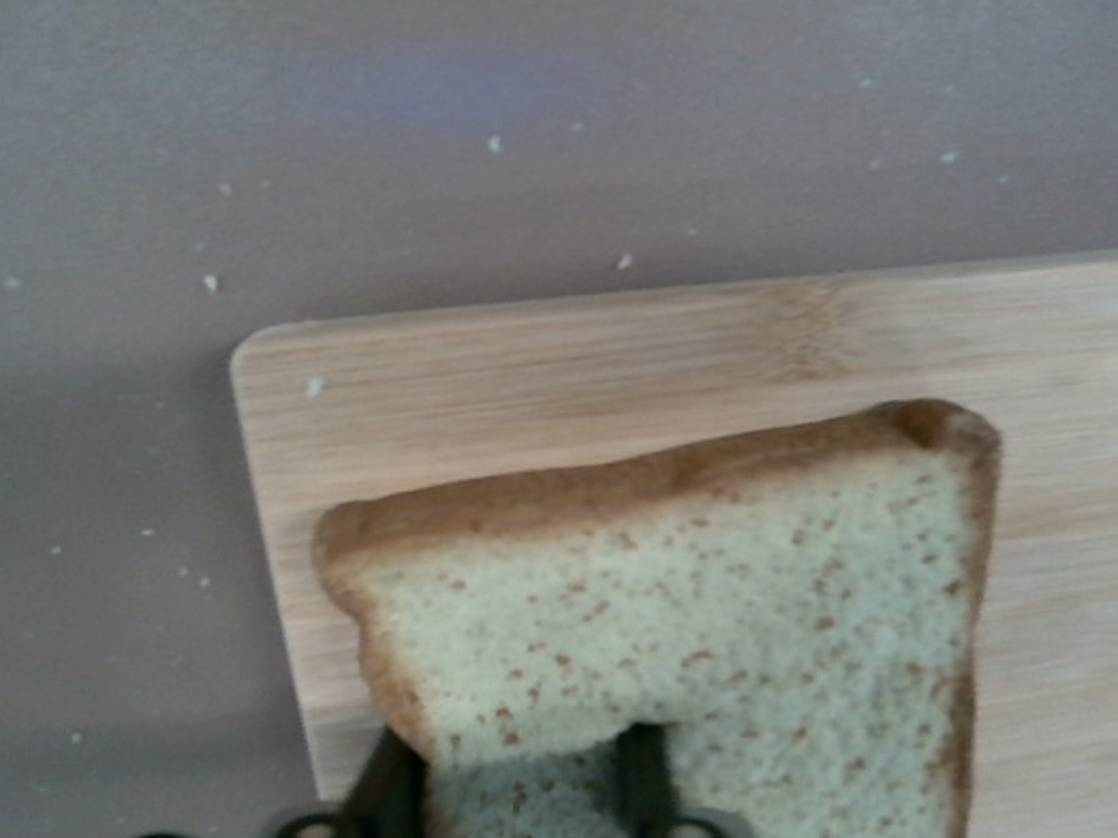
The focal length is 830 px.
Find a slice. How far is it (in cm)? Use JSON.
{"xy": [764, 593], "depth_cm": 14.0}
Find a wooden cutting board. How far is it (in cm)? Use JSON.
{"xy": [1112, 364], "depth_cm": 16.2}
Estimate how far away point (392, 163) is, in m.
0.142
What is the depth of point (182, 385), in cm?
14.7
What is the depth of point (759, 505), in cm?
13.6
